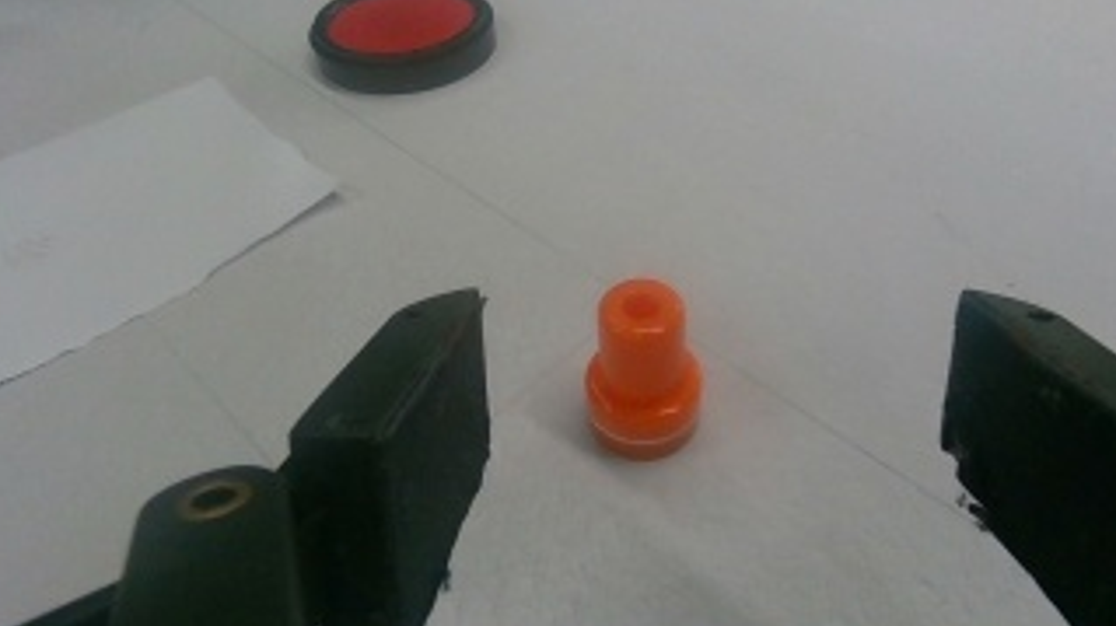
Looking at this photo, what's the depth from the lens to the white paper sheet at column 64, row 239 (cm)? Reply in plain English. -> From the lens, the white paper sheet at column 64, row 239 is about 22.5 centimetres away.
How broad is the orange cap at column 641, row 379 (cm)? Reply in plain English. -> To grasp the orange cap at column 641, row 379, the gripper must open about 2.5 centimetres.
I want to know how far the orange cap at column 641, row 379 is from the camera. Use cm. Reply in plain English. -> The orange cap at column 641, row 379 is at a depth of 15.9 centimetres.
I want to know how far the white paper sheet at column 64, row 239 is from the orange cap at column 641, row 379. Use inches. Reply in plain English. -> The orange cap at column 641, row 379 lies at a distance from the white paper sheet at column 64, row 239 of about 7.4 inches.
